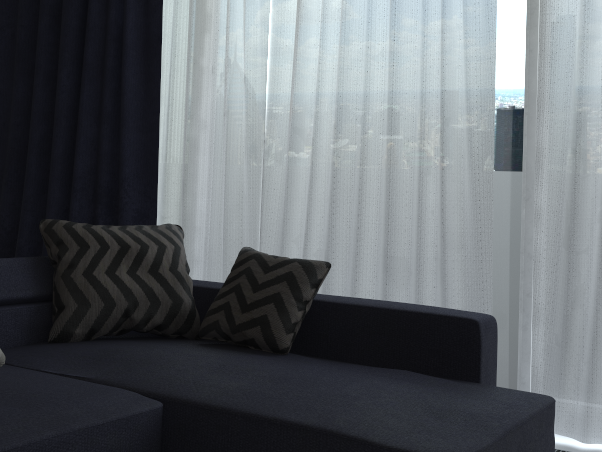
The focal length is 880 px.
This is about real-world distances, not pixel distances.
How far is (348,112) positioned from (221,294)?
3.57ft

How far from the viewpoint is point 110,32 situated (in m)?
4.52

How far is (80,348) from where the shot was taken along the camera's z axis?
3.03 m

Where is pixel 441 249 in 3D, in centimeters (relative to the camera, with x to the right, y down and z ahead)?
(57, 9, 365)

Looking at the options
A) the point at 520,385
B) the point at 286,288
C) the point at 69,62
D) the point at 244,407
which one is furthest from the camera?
the point at 69,62

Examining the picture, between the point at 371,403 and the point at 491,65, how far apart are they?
1.67 metres

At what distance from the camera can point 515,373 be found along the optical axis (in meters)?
3.65

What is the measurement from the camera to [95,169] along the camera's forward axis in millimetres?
4604

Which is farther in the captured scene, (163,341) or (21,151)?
(21,151)

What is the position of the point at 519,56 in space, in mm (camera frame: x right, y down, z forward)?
(901, -698, 3613)

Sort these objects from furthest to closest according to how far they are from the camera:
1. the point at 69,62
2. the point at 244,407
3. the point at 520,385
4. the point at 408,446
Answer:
the point at 69,62 > the point at 520,385 > the point at 244,407 > the point at 408,446

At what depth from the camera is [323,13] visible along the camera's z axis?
13.0 feet

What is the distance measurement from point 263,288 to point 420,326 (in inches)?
22.7

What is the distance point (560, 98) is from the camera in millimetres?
3398

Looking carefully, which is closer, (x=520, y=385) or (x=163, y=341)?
(x=163, y=341)

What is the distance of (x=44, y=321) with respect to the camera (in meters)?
3.24

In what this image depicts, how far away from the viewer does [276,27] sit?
4084 mm

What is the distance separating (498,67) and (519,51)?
108 mm

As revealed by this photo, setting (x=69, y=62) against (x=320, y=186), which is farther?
(x=69, y=62)

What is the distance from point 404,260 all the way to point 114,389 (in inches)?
63.2

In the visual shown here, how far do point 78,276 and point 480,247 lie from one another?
1.58m

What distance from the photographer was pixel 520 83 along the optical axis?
3614 millimetres

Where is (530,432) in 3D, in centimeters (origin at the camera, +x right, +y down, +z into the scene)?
(63, 57, 254)
